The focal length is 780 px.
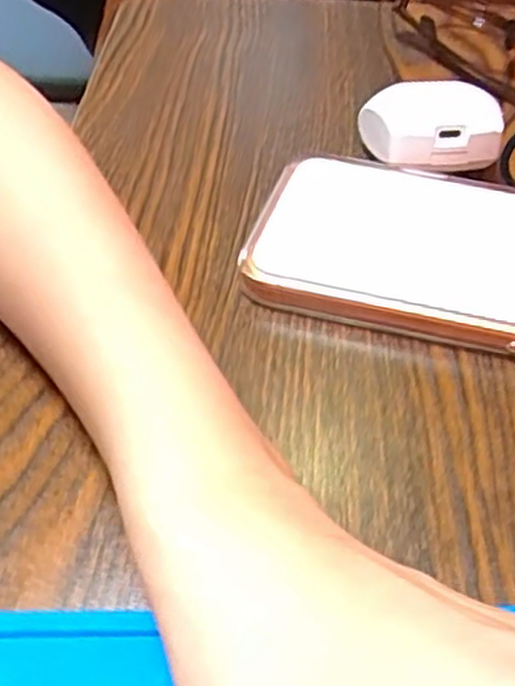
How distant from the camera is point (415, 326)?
25.7 centimetres

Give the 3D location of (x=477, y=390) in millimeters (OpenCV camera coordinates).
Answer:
(71, 15, 243)

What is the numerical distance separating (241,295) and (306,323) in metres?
0.025

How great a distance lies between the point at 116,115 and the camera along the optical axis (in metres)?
0.363

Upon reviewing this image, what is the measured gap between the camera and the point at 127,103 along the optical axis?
0.367 metres

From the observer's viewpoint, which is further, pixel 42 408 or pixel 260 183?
pixel 260 183

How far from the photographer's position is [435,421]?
9.19 inches

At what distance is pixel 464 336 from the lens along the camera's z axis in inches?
9.96

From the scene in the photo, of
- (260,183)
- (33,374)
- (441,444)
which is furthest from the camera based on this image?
(260,183)

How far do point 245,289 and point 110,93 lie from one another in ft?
0.505

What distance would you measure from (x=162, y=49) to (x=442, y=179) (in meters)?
0.176

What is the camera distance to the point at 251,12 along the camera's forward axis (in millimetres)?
433

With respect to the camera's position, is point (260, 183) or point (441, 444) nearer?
point (441, 444)

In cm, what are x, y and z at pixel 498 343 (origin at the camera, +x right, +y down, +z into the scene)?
(8.0, 0.0, 24.9)

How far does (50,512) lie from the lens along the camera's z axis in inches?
8.59

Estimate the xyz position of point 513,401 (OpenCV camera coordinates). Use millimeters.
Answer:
(81, 19, 239)

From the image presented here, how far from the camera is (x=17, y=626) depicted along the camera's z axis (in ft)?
0.631

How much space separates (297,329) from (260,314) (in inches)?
0.54

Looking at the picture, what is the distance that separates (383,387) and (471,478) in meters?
0.043

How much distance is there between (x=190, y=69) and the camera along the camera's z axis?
15.07 inches

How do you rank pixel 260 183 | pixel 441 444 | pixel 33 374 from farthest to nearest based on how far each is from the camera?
pixel 260 183 > pixel 33 374 > pixel 441 444
